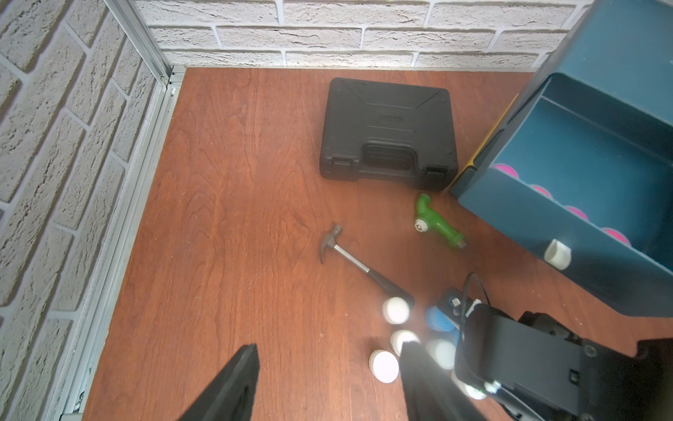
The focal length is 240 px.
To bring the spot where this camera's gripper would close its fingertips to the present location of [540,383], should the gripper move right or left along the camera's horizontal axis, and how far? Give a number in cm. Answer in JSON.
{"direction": "right", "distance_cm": 14.3}

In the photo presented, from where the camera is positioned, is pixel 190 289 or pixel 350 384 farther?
pixel 190 289

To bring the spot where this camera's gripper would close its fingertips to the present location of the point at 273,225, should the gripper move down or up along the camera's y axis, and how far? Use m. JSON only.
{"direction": "up", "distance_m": 0.037}

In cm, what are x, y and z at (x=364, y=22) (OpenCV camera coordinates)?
(7.1, -39.3, 50.9)

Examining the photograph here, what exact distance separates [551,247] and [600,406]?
114 mm

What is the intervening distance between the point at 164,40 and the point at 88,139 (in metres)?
0.287

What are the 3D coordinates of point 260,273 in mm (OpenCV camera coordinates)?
(-115, 86, 385)

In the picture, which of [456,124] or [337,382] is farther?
[456,124]

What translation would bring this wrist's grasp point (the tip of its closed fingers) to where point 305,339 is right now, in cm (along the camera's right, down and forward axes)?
(-3.9, 12.0, 25.5)

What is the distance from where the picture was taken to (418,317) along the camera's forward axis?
364 mm

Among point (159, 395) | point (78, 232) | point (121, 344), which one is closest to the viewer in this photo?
point (159, 395)

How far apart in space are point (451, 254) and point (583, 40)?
11.26 inches

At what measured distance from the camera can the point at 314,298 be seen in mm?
372

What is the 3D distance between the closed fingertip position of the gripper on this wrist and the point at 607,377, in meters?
0.202

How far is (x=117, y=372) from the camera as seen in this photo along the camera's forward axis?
33.1cm

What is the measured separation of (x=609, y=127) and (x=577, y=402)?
304 millimetres

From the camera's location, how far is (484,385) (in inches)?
6.93

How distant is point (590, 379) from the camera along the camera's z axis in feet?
0.521

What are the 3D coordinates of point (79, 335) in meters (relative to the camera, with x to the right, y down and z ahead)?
(-0.388, 0.170, 0.362)

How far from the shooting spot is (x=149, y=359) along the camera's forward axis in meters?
0.337

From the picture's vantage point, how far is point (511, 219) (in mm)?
233

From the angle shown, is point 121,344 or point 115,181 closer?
point 121,344

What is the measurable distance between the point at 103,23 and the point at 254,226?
1.462 feet

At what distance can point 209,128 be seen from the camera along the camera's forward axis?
497mm

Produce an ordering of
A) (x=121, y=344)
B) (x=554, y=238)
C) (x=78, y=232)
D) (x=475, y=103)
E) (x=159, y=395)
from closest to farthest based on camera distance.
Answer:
1. (x=554, y=238)
2. (x=159, y=395)
3. (x=121, y=344)
4. (x=78, y=232)
5. (x=475, y=103)

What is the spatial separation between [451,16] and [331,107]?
33.7 cm

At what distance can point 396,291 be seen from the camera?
14.43 inches
